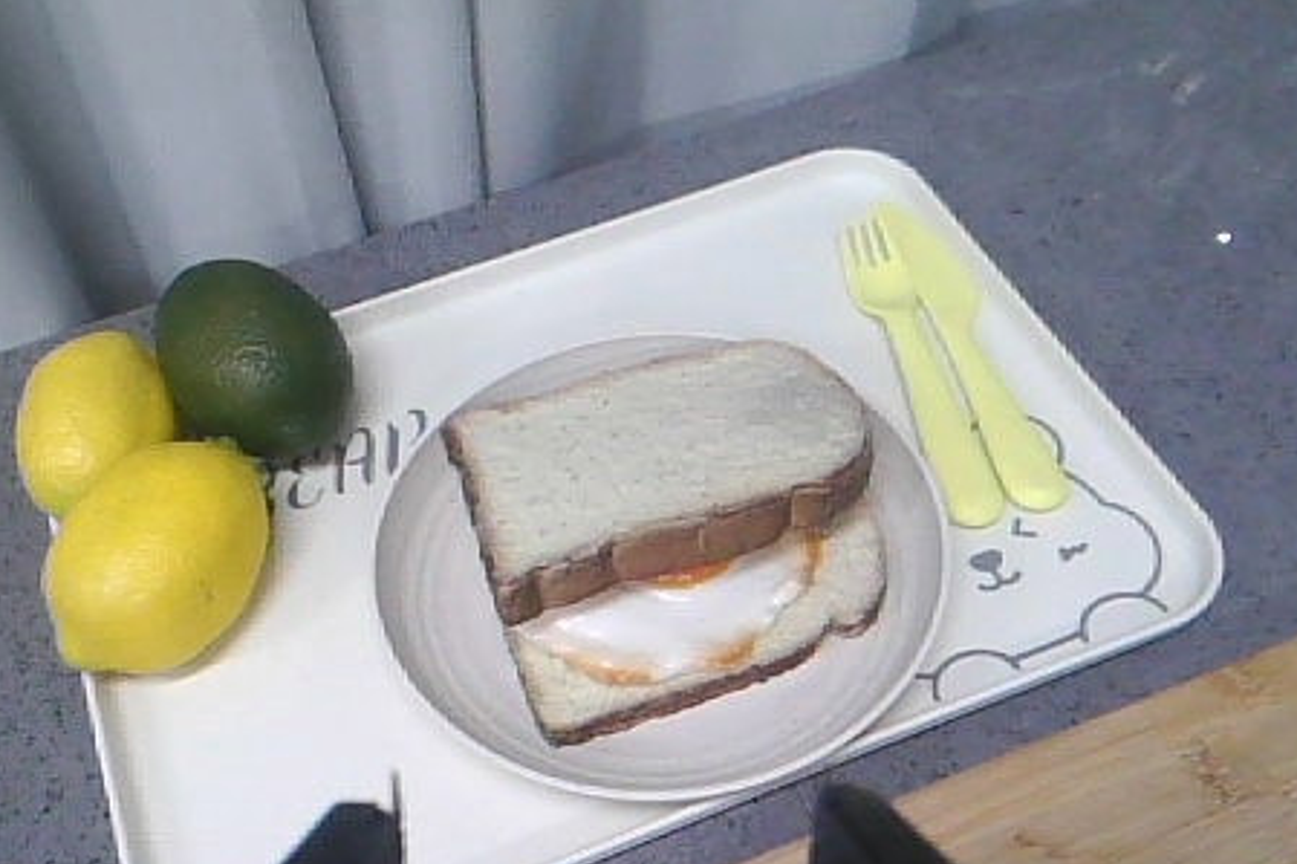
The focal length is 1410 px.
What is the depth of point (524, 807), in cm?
45.9
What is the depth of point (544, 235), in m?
0.624
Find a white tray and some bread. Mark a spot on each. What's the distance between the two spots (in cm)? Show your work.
White tray: at (226, 755), depth ≈ 47.7 cm
Bread: at (662, 466), depth ≈ 47.2 cm
Difference in the image plane ≈ 17.6 cm
Depth difference = 47.7 - 47.2 = 0.5 cm
Total distance = sqrt(difference in the image plane^2 + depth difference^2) = sqrt(17.6^2 + 0.5^2) = 17.6 cm
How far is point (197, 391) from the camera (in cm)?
50.5
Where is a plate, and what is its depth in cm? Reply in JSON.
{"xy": [758, 735], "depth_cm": 46.7}
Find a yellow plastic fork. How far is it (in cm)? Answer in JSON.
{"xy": [882, 284], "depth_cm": 57.9}
